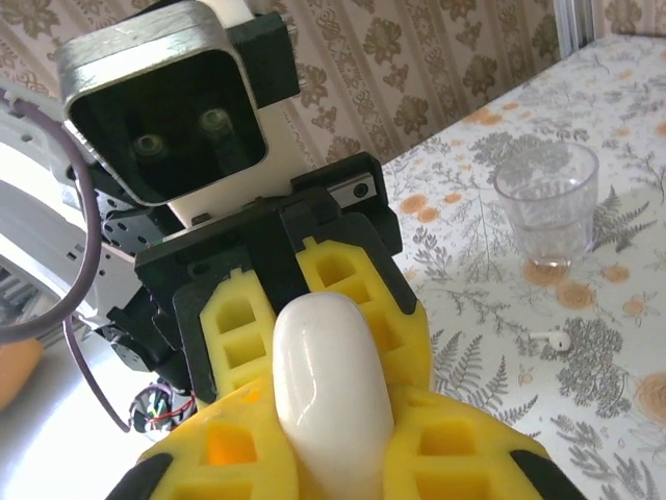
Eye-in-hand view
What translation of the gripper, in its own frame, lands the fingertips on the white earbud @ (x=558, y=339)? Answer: Right by 182 mm, then down by 134 mm, then forward by 197 mm.
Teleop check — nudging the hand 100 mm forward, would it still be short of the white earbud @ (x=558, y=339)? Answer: Yes.
